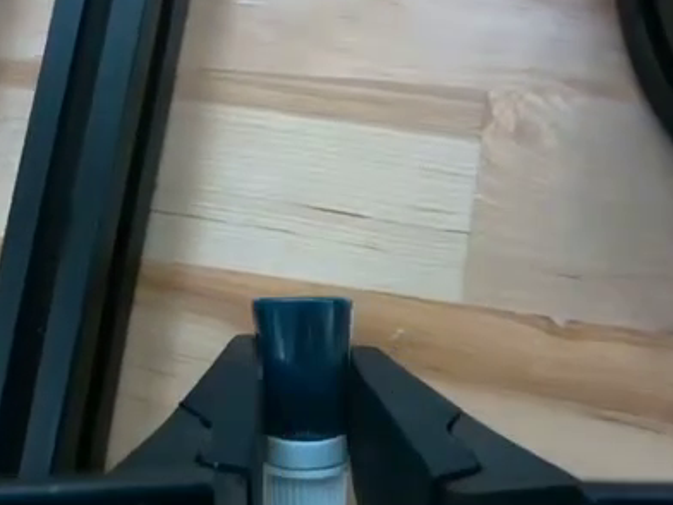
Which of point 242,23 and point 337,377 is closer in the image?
point 337,377

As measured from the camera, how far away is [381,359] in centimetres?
9.7

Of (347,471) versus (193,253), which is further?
(193,253)

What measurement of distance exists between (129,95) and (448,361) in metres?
0.083

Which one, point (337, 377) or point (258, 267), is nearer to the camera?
point (337, 377)

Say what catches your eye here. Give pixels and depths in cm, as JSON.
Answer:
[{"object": "white cap", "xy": [303, 459], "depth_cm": 9.0}, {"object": "small food coloring bottle", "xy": [303, 335], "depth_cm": 9.4}]

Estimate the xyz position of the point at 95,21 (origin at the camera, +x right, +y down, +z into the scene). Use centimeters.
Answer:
(-5.2, -5.0, 11.4)

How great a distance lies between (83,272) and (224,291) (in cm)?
2.9

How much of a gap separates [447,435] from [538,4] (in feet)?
0.293

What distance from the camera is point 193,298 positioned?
0.380ft

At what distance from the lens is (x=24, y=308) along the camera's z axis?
103 mm

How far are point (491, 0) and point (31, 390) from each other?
122 millimetres

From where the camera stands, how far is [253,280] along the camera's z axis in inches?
4.53

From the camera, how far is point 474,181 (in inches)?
4.47

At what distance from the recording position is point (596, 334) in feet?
0.354

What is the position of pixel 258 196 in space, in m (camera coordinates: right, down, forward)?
(-0.017, -0.012, 0.117)

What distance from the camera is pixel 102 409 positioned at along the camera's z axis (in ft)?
0.363

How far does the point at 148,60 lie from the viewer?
11.6 cm
